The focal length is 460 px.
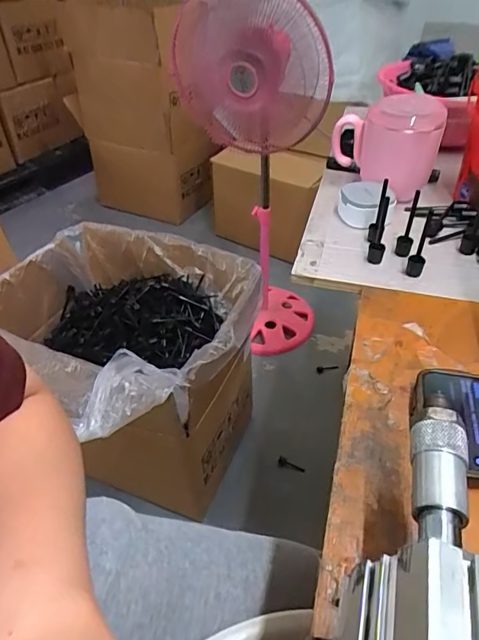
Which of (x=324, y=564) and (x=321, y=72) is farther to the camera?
(x=321, y=72)

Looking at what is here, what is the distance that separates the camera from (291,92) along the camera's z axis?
1.145m

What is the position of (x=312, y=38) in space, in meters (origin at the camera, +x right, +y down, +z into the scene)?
(0.133, -0.514, 0.851)

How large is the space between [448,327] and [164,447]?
22.05 inches

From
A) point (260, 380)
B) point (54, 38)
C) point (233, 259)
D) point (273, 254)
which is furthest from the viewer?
point (54, 38)

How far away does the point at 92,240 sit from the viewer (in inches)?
41.20

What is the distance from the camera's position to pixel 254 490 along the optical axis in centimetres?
105.4

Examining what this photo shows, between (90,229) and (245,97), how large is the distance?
0.432 metres

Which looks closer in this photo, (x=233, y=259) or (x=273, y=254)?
(x=233, y=259)

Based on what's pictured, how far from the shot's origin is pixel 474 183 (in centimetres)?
47.4

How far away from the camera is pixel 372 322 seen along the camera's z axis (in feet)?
1.192

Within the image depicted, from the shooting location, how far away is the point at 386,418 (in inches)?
11.73

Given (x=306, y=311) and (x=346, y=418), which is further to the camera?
(x=306, y=311)

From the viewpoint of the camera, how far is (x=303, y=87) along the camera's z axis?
1.085 meters

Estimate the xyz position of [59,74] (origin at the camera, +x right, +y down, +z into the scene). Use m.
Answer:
(-0.779, -1.057, 2.026)

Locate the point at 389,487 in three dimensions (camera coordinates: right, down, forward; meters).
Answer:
(0.084, 0.094, 0.259)

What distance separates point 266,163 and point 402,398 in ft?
3.213

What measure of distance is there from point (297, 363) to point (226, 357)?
0.621 meters

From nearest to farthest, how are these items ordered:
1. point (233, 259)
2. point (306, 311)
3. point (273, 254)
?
point (233, 259)
point (306, 311)
point (273, 254)

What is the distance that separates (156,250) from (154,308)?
138mm

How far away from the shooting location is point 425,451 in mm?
198

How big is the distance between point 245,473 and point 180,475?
305 millimetres

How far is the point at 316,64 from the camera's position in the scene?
0.918 metres
